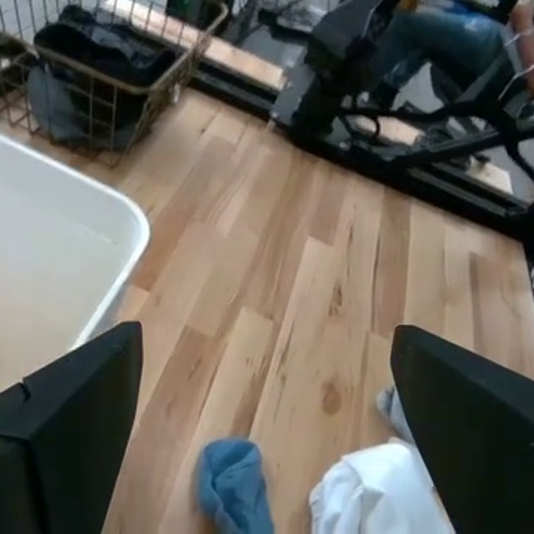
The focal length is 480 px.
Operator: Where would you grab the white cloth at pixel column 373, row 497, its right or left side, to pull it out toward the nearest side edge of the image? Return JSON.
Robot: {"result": "right"}
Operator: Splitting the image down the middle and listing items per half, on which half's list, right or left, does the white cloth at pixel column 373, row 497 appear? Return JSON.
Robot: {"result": "right"}
